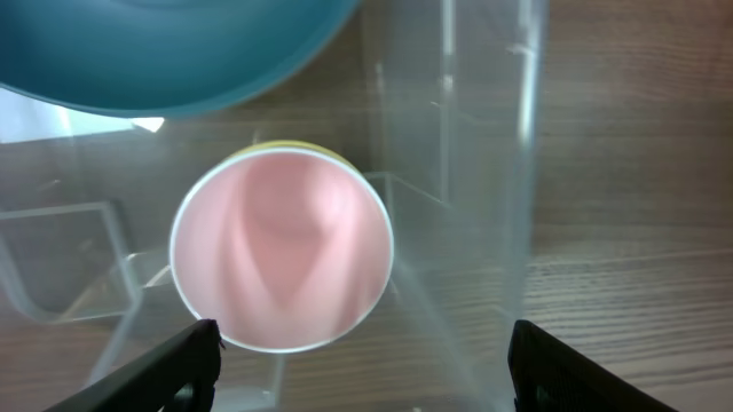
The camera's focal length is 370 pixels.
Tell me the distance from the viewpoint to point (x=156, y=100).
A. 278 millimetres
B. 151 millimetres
B

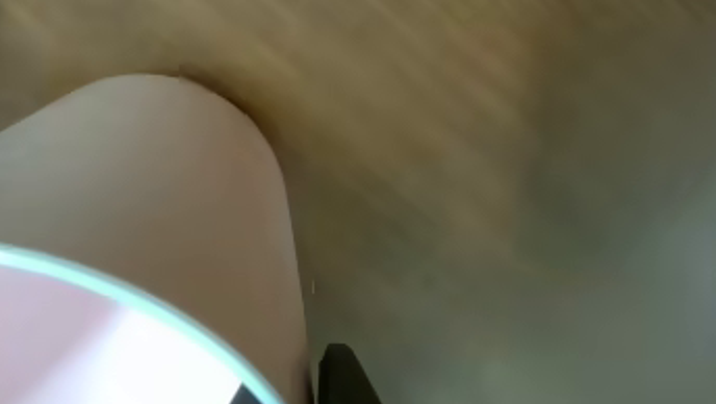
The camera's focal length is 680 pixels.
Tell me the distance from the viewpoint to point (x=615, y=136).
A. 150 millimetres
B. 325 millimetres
A

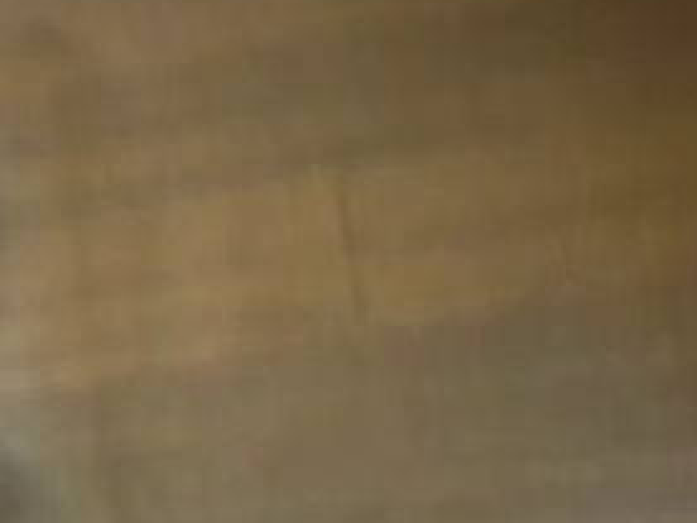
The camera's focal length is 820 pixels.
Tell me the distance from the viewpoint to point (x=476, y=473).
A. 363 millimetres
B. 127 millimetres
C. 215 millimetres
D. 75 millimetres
A

